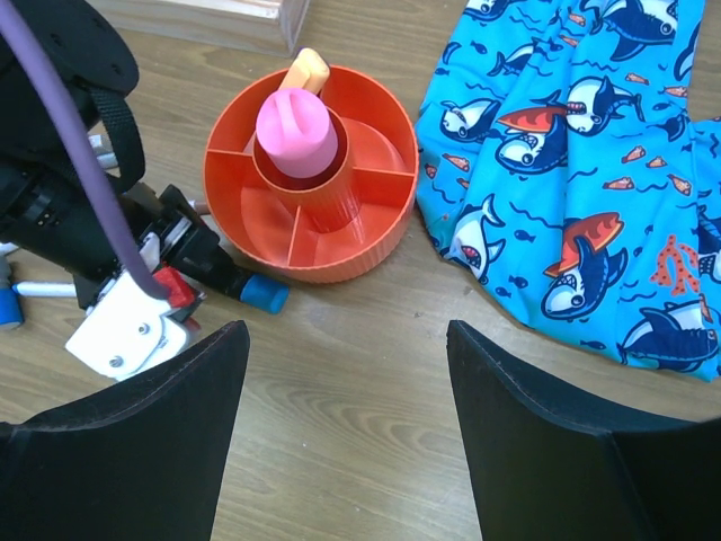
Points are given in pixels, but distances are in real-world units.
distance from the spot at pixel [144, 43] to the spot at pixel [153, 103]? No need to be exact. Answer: 68 millimetres.
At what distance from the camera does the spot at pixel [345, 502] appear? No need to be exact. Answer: 349 millimetres.
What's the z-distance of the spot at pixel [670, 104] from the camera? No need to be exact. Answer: 363 millimetres.
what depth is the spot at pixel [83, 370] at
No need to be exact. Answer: 386 millimetres.
